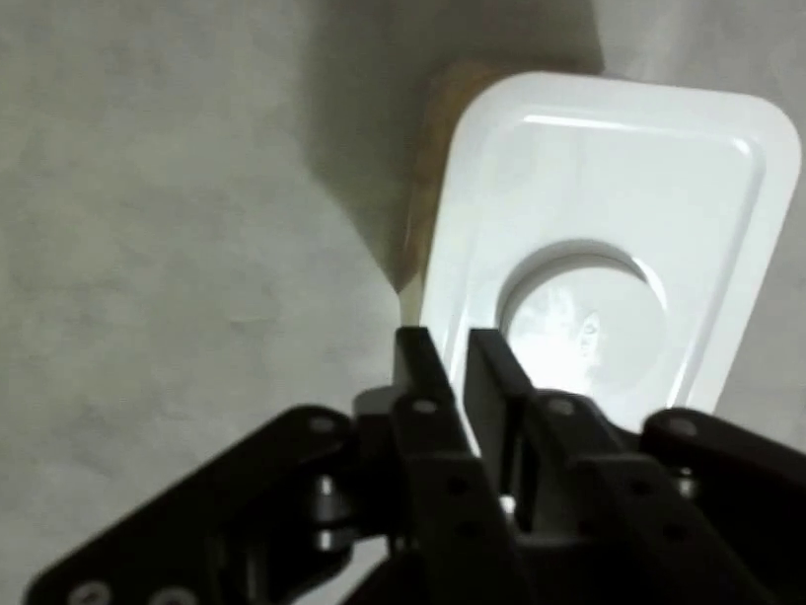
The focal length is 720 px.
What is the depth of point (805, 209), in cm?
38.7
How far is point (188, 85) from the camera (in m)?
0.38
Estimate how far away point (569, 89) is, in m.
0.21
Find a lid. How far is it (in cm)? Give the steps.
Pixel: (649, 194)
Opposite edges: (437, 214), (763, 276)
Size in the image = √((763 − 437)² + (276 − 214)²) = 332 px
Real size ≈ 10.7 cm
Distance = focal length × real size ÷ size in the image = 720 × 10.7 ÷ 332 = 23.2 cm
